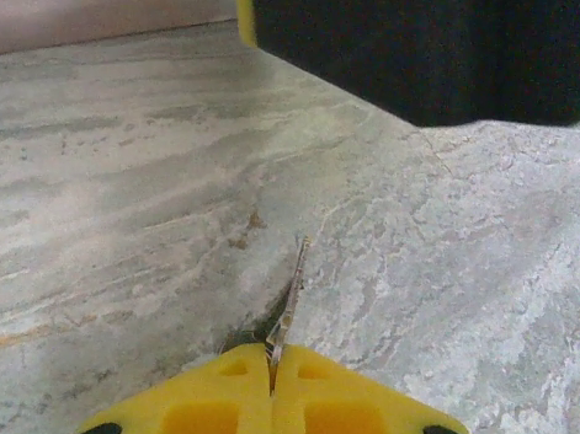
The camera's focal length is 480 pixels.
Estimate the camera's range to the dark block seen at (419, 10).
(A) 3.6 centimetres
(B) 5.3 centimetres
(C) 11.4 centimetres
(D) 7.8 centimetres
(B)
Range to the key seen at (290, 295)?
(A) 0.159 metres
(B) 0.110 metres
(B)
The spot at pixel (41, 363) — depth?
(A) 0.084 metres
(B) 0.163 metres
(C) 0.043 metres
(A)
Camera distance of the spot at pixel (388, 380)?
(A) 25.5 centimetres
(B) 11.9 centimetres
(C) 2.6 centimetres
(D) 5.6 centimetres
(B)
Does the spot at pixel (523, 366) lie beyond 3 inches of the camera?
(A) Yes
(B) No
(A)
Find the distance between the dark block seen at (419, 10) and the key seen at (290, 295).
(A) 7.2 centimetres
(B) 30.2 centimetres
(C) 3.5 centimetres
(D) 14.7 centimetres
(A)
